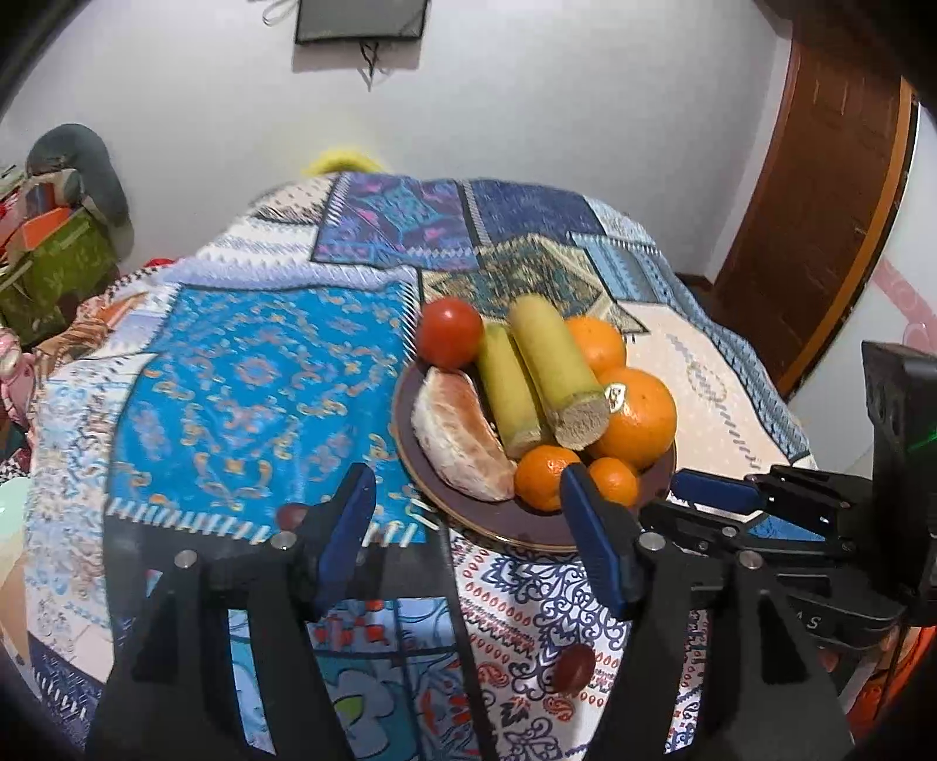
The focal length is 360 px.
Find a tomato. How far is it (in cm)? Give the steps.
Position in the image: (449, 333)
Endpoints: (442, 369), (457, 298)
Size in pixels = sqrt((457 - 442)^2 + (369 - 298)^2) = 73 px
True size: about 4.9 cm
Distance from the camera = focal length * true size / size in pixels = 360 * 4.9 / 73 = 24.2 cm
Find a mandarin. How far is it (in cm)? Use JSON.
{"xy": [541, 476], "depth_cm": 17.8}
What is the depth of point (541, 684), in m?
0.126
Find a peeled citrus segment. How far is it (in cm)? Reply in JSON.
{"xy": [463, 439], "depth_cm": 19.1}
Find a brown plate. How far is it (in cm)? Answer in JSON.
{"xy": [503, 521], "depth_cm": 17.8}
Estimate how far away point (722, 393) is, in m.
0.301
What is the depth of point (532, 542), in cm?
16.4
